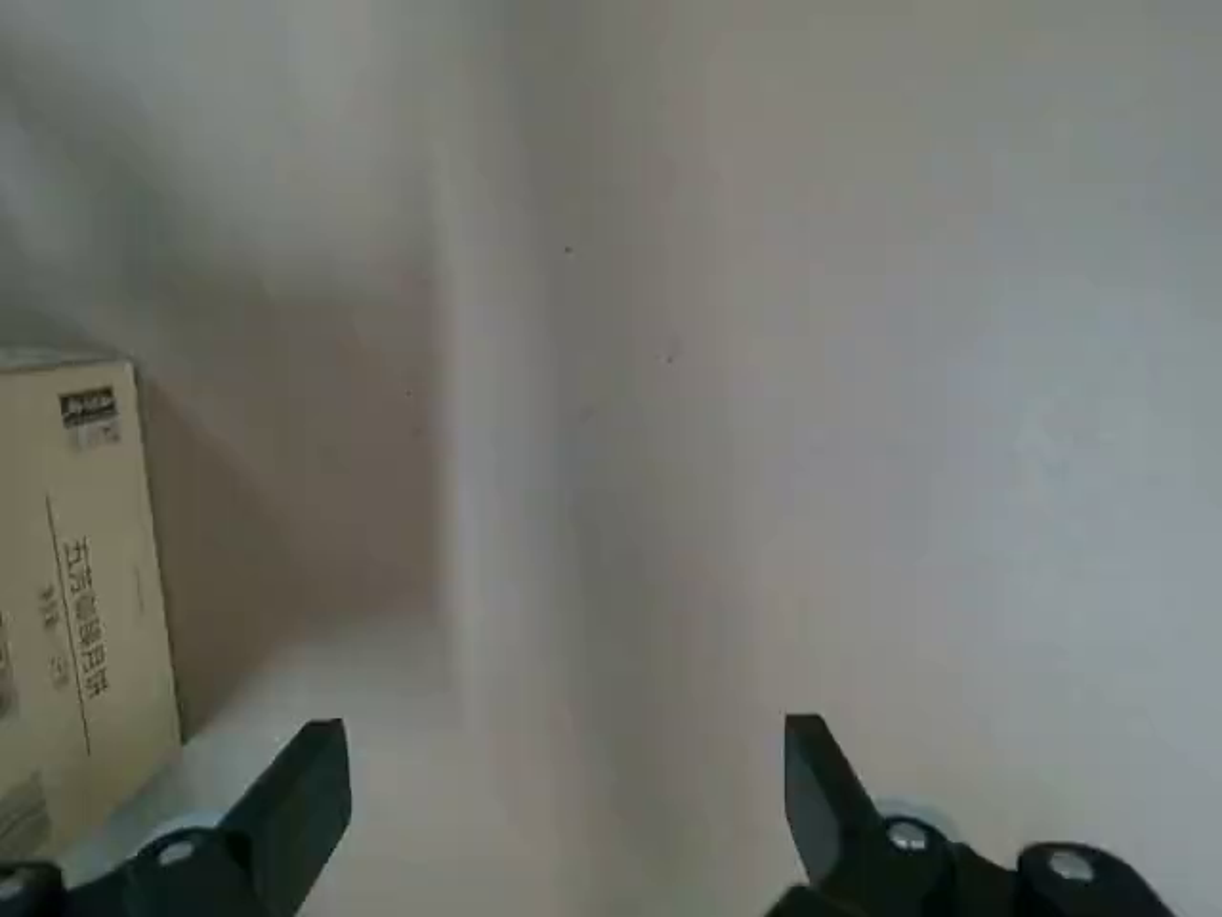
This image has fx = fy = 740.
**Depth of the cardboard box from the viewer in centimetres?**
54.0 cm

